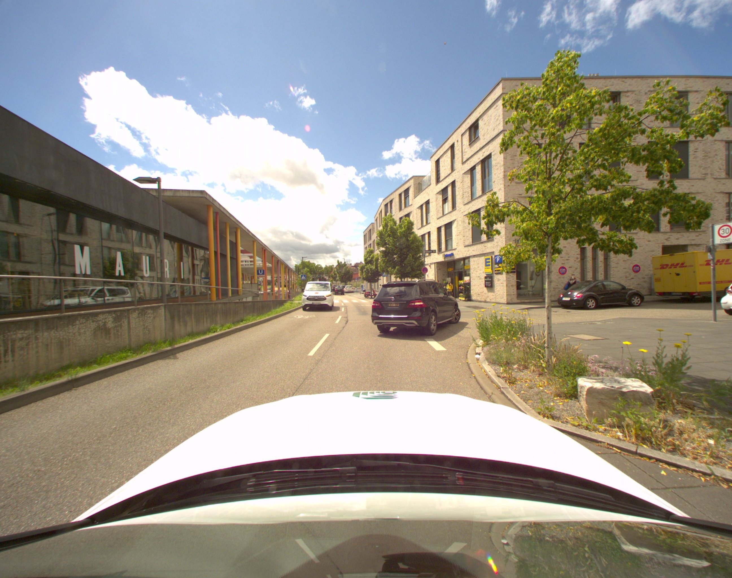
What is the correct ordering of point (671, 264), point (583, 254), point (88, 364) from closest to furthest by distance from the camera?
point (88, 364) < point (671, 264) < point (583, 254)

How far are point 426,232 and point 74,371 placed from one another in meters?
28.8

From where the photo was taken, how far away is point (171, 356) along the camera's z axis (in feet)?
19.9

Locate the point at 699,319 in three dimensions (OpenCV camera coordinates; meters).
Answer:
(10.58, 1.03, 8.82)

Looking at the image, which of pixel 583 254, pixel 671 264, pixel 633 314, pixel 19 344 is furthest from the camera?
pixel 583 254

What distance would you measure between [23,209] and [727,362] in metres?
16.3

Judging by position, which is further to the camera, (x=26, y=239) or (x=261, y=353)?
(x=26, y=239)

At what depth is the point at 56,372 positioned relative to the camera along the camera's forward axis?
4691mm

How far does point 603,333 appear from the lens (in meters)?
7.30

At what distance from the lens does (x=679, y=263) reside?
1478 cm

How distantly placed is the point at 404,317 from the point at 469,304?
12.7 m

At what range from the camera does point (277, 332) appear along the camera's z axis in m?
9.35

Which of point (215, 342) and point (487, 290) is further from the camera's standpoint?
point (487, 290)

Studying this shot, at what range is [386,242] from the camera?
19497mm

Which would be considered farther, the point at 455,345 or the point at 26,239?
the point at 26,239

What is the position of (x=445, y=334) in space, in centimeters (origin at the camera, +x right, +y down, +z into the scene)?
(233, 146, 862)

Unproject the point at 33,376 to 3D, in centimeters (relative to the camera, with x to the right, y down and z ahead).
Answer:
(-547, 143, 443)

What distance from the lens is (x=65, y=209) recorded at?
775cm

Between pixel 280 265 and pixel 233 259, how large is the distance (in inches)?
1185

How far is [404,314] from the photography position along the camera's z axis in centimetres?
810

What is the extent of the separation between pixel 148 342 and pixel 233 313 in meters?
4.29

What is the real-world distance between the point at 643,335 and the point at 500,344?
421 cm

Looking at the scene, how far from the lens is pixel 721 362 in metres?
4.48
